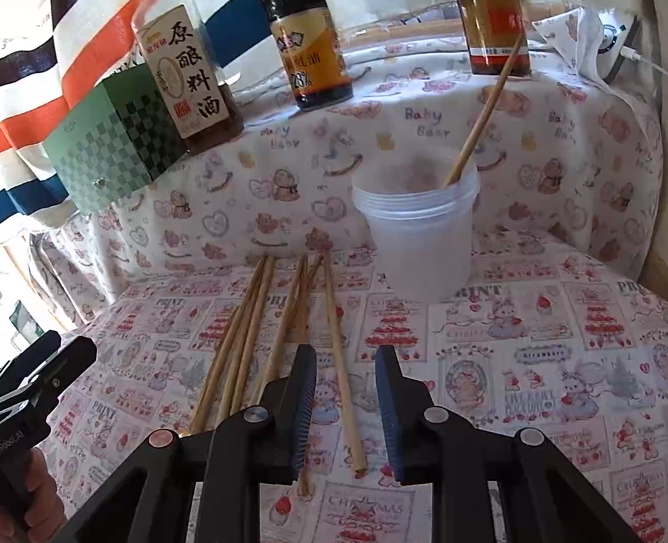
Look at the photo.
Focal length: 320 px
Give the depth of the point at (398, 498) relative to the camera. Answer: 145 millimeters.
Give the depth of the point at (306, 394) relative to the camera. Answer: 97 millimeters.
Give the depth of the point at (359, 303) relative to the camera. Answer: 279 millimeters.
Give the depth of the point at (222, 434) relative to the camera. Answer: 71 millimeters.
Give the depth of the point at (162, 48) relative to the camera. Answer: 223 millimeters.
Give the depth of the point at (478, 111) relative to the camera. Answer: 221 millimeters.
